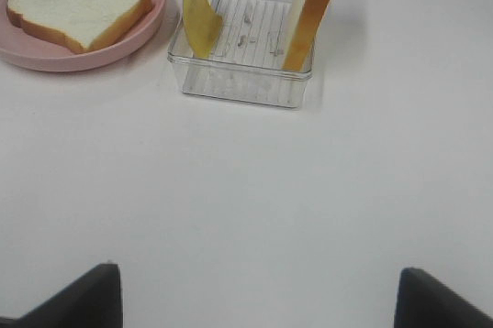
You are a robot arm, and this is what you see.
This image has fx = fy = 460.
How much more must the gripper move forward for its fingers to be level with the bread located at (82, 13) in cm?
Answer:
39.9
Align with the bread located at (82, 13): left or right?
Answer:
left
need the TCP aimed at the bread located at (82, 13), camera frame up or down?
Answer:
up
